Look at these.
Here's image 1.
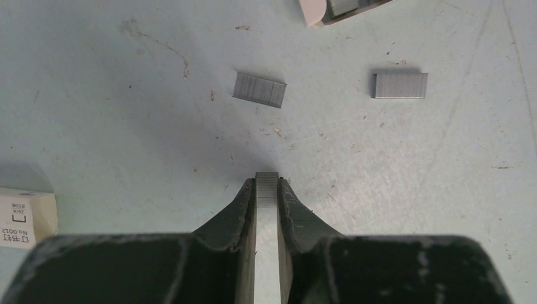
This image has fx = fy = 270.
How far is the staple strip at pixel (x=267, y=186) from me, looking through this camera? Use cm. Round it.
15

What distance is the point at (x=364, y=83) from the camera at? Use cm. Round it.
14

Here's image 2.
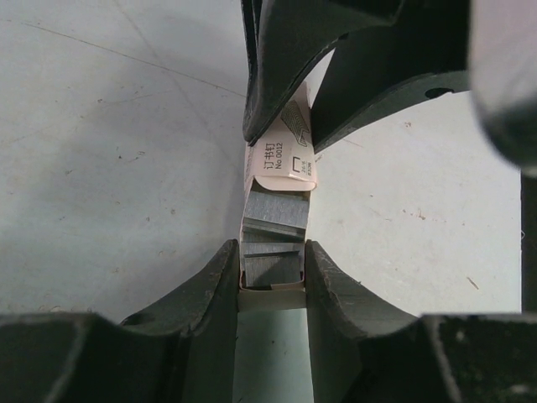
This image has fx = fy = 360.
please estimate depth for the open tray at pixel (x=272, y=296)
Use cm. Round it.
14

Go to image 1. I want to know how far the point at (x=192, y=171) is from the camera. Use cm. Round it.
15

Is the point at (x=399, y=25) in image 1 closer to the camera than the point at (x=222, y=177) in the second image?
yes

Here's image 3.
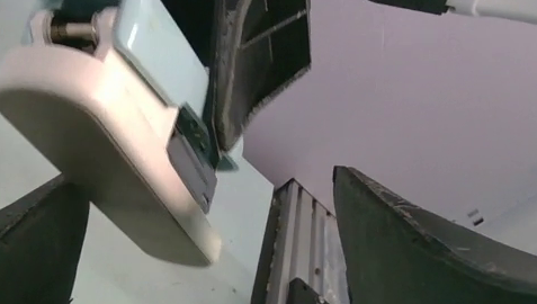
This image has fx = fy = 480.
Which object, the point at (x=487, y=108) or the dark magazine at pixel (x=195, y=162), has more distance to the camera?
point at (x=487, y=108)

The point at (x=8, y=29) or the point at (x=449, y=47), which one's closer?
point at (x=8, y=29)

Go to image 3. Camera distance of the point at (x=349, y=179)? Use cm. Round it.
14

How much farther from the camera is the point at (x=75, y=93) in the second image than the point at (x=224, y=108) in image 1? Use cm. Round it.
3

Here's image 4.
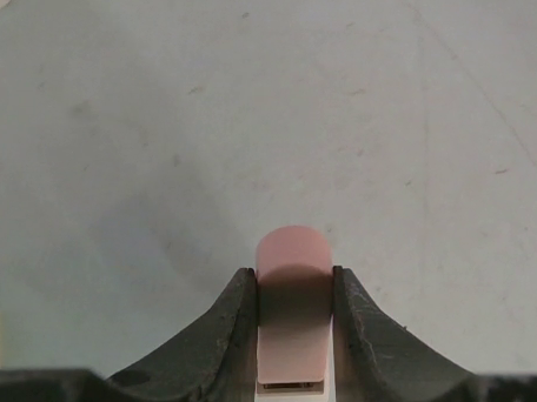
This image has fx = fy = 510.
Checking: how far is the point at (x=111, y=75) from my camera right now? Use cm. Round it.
26

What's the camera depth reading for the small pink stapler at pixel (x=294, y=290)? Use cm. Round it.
14

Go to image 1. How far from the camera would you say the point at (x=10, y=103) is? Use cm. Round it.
14

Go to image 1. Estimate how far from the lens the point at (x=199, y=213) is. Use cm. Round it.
16

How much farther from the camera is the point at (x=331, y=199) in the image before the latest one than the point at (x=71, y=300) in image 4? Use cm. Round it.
52

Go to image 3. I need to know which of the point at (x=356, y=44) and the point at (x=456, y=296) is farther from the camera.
point at (x=356, y=44)

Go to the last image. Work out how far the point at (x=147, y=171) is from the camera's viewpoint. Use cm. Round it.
25

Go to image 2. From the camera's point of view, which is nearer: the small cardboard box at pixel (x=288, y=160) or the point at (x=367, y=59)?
point at (x=367, y=59)

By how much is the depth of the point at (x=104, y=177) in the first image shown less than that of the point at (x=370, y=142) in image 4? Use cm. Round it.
11

